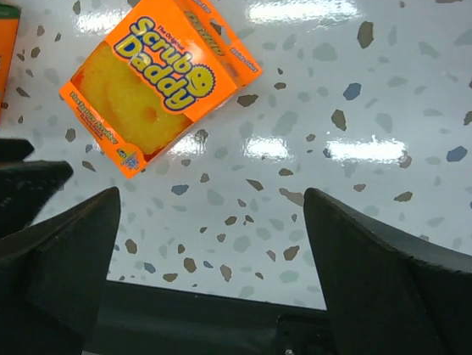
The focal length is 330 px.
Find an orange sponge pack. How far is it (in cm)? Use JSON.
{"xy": [167, 66], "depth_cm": 26.9}
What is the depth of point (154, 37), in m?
0.27
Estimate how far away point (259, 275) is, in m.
0.35
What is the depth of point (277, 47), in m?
0.29
